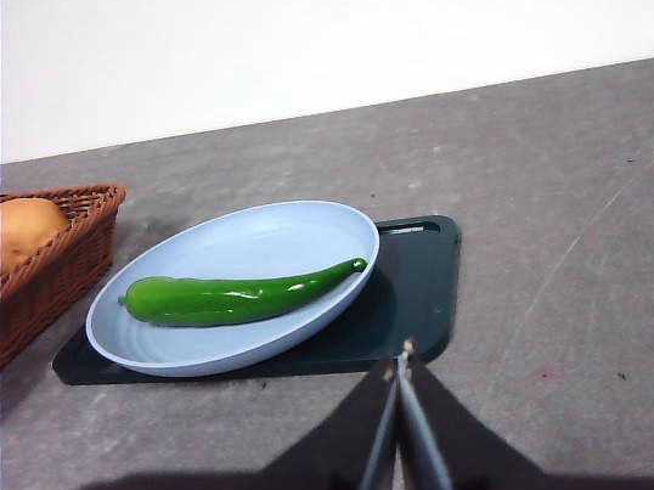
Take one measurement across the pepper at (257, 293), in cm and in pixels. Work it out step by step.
Real size ≈ 13.8 cm
Opposite edges: (125, 306), (333, 287)
Apparent size = √((333 − 125)² + (306 − 287)²) = 209 px
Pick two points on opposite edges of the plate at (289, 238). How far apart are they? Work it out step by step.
Real size ≈ 19.2 cm
Opposite edges: (91, 344), (377, 237)
Apparent size = √((377 − 91)² + (344 − 237)²) = 305 px
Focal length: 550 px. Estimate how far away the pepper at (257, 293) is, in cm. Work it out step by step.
Depth = focal length × real size / apparent size = 550 × 13.8 / 209 = 36.3 cm
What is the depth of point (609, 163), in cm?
46.7
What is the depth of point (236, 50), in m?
0.73
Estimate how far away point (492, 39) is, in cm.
68.8
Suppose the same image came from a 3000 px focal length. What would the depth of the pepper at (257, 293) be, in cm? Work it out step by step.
Depth = focal length × real size / apparent size = 3000 × 13.8 / 209 = 198.1 cm
